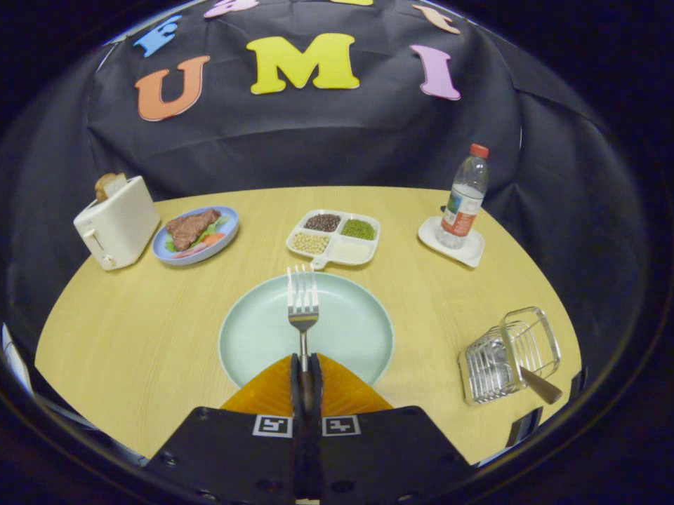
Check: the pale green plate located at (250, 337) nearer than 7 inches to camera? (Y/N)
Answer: N
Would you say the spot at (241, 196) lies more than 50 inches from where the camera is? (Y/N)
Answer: N
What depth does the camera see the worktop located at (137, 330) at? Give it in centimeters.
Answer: 21.7 centimeters
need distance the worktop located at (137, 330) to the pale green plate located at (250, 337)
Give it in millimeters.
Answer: 194 millimeters
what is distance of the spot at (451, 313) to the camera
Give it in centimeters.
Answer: 29.6 centimeters
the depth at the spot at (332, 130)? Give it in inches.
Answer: 25.6 inches
